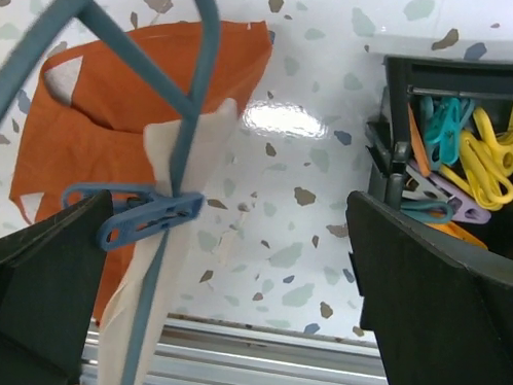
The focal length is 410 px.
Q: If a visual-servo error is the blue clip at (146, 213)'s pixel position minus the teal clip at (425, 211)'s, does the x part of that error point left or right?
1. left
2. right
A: 1.
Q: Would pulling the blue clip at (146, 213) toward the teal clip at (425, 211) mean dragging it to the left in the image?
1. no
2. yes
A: 1.
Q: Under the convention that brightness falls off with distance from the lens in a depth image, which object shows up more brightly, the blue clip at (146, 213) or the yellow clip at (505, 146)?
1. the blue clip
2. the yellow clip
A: 1.
